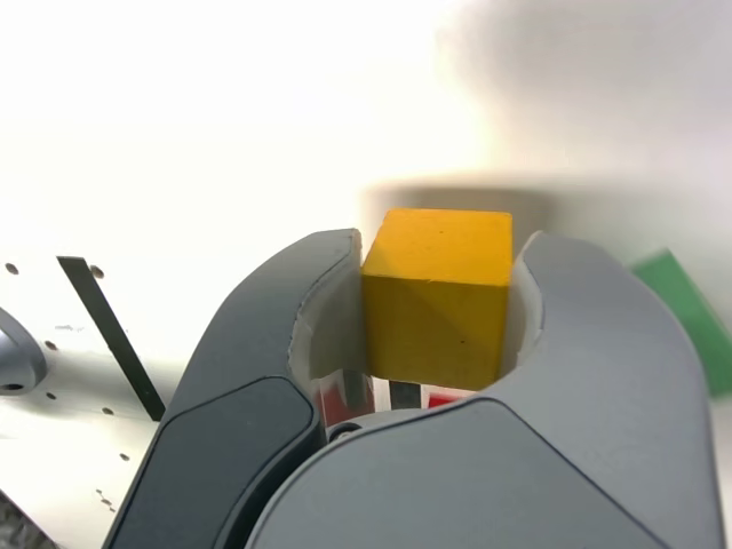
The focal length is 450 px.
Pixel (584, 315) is eleven centimetres above the table.
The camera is seventeen centimetres above the table.
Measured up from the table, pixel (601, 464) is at thirteen centimetres.
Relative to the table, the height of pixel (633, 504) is fourteen centimetres.
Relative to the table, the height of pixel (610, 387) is twelve centimetres.
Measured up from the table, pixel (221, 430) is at thirteen centimetres.
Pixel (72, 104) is zero centimetres above the table.
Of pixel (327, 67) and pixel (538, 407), pixel (327, 67) is lower.
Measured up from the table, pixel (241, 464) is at fourteen centimetres.
